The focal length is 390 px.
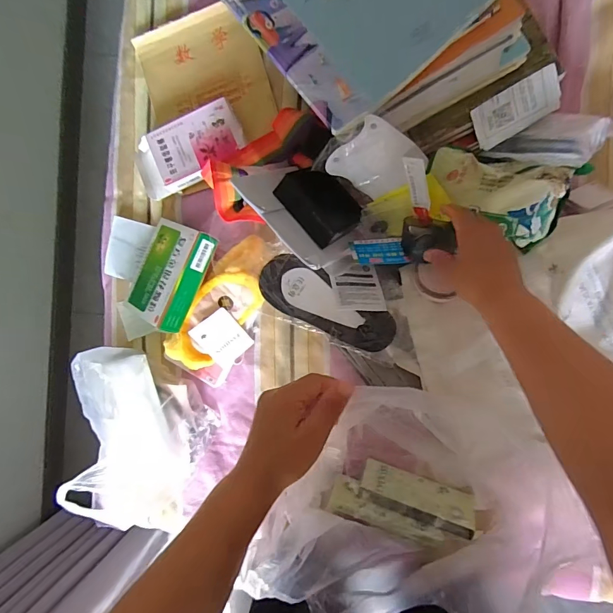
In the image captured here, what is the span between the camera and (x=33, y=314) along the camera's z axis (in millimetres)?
1181

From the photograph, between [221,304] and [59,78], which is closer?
[221,304]

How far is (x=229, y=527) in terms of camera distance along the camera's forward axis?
0.982ft

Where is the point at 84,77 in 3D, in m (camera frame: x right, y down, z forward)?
(-0.715, -0.737, 1.262)

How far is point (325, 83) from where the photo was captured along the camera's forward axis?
415 millimetres

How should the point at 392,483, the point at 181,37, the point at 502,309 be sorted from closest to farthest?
the point at 502,309 < the point at 392,483 < the point at 181,37

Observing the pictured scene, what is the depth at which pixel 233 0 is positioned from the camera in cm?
44.5

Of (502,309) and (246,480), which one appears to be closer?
(246,480)

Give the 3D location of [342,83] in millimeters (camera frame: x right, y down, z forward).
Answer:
(38, -234, 412)

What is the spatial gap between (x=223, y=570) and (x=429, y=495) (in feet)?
1.167

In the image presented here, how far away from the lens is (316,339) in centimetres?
60.1

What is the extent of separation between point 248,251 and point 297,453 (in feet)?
1.068

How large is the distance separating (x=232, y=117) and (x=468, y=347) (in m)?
0.475

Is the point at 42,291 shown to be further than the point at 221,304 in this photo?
Yes

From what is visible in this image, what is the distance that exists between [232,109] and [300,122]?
0.122 meters

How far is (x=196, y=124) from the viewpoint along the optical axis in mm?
593

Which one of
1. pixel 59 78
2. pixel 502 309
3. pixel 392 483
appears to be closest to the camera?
pixel 502 309

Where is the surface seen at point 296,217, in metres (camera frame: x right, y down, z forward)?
(-0.014, -0.116, 0.512)

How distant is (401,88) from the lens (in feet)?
1.321

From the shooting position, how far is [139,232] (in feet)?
2.046

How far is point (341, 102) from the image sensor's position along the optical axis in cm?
40.6

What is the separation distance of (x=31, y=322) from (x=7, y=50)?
0.747m

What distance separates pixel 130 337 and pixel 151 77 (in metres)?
0.422
